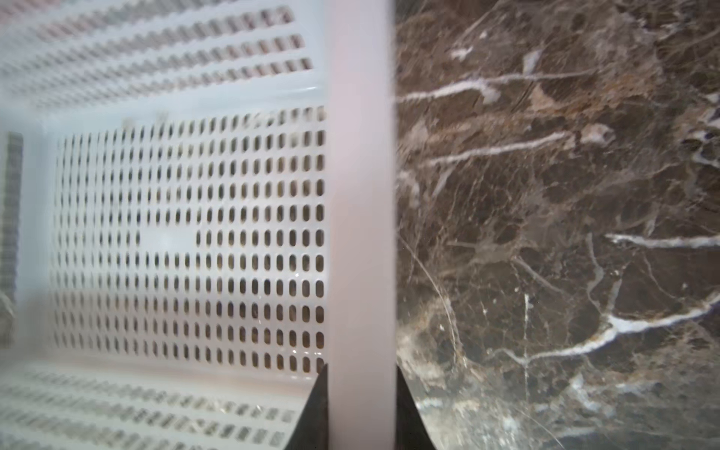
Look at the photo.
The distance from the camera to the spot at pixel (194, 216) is 19 centimeters.
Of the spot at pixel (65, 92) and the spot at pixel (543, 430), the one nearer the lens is the spot at pixel (543, 430).
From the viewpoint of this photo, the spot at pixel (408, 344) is 17 centimeters away.
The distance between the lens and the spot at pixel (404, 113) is 17 centimeters.
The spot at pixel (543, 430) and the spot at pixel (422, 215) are 14 centimeters apart.
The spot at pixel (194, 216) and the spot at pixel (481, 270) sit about 21 centimeters from each other.
